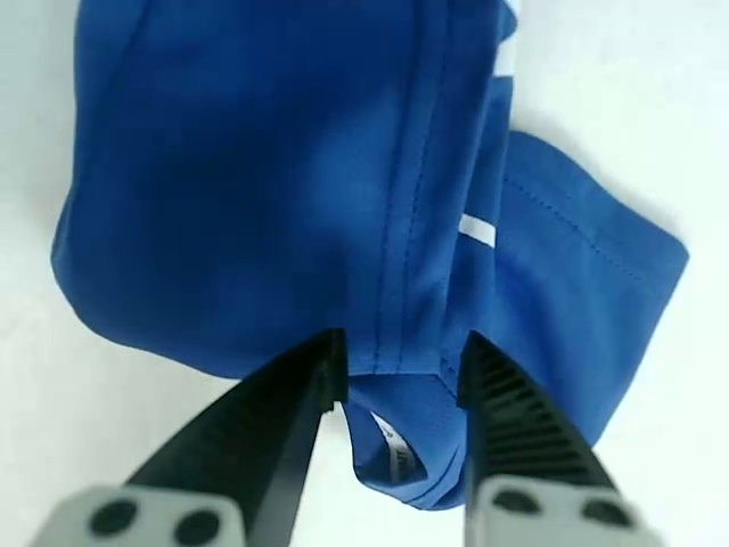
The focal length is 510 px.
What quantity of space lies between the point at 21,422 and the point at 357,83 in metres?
0.18

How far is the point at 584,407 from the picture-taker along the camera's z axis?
0.583 ft

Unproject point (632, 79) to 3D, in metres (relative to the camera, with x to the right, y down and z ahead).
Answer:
(0.076, -0.058, 0.153)

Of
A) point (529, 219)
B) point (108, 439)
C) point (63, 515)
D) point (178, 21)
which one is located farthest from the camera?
point (108, 439)

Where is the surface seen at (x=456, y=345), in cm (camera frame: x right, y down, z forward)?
(2.4, 2.1, 15.3)

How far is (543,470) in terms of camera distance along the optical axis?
0.09 m

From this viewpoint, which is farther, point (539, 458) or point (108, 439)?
point (108, 439)

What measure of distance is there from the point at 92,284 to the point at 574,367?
15.2 centimetres

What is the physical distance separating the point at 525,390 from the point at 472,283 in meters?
0.05

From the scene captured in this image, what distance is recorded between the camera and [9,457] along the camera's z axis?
0.20m

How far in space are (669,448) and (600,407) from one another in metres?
0.06

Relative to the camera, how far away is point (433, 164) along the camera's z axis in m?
0.14

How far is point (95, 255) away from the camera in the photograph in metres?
0.14

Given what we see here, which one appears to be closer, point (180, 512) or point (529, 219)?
point (180, 512)

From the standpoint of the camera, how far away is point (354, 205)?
14.1cm

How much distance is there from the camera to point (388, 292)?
145mm

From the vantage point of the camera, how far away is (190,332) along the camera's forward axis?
0.489 ft

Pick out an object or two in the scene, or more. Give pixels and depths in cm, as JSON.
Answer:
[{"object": "blue shirt", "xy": [263, 171], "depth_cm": 14.0}]
